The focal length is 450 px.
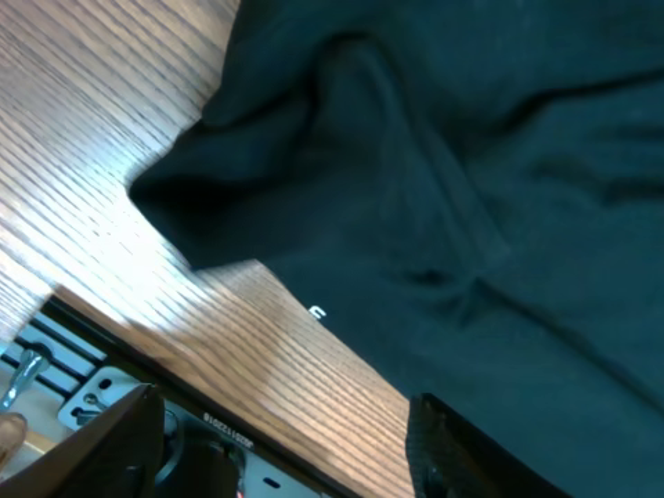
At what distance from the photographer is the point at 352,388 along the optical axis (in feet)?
1.092

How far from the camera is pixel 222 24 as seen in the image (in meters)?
0.217

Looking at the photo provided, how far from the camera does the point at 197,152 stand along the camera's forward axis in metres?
0.230

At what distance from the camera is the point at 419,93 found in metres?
0.239

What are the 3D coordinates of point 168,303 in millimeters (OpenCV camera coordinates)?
(-108, 36, 288)

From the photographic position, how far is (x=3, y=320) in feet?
0.932

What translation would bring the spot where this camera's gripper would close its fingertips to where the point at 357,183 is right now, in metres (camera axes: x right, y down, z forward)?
(0.024, -0.070, 0.153)

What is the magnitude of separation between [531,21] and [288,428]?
0.307 metres

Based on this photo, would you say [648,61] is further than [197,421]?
No

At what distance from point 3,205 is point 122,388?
13.6 cm

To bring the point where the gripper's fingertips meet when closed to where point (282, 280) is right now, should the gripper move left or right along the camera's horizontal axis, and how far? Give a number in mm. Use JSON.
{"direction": "left", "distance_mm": 21}

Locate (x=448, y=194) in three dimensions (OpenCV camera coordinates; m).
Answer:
(0.065, -0.031, 0.261)

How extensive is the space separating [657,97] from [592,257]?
0.312ft

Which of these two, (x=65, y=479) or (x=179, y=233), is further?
(x=179, y=233)

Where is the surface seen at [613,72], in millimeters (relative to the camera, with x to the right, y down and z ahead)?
(142, -90, 241)

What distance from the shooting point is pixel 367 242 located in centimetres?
26.6

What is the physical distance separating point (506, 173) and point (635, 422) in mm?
229

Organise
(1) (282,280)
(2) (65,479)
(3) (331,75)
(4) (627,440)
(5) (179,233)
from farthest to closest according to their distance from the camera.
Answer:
(4) (627,440), (1) (282,280), (5) (179,233), (3) (331,75), (2) (65,479)

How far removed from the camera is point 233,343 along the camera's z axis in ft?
1.008

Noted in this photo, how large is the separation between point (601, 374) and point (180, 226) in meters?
0.302

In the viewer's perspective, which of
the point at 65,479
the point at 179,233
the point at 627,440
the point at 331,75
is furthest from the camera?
the point at 627,440

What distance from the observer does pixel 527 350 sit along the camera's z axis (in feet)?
1.027

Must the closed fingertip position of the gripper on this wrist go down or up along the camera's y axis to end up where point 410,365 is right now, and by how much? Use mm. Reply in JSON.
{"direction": "down", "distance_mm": 47}

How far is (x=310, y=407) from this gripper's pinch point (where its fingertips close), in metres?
0.260

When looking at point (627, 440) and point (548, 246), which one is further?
point (627, 440)

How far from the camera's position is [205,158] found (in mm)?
233

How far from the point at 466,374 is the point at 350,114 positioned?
19.8 cm
